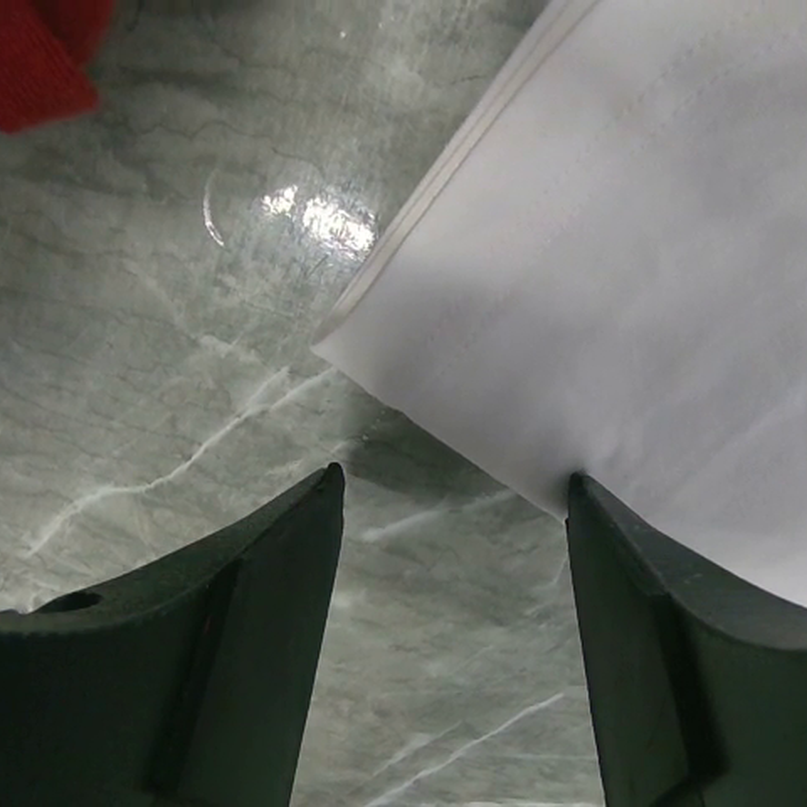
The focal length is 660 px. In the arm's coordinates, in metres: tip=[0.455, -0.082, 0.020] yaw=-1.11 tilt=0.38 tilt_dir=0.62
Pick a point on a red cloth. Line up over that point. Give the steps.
Red cloth: at (17, 54)
Spot straight below the gripper: (457, 468)
Gap right in the image: about -0.042 m
Gap up in the image: about 0.087 m
Image right, in the arm's axes = (cos(yaw), sin(yaw)) = (cos(-1.11), sin(-1.11)) = (0.445, -0.896)
Image up, in the arm's axes = (-sin(yaw), cos(yaw)) = (0.896, 0.445)
Move = gap right * image right + gap up * image up = -0.042 * (0.445, -0.896) + 0.087 * (0.896, 0.445) = (0.059, 0.076) m
New position = tip + move = (0.455, -0.082) + (0.059, 0.076) = (0.514, -0.006) m
Distance to move = sqrt(0.059^2 + 0.076^2) = 0.096 m
Lined up before moving (within 0.02 m)? 0.096 >= 0.02, so no
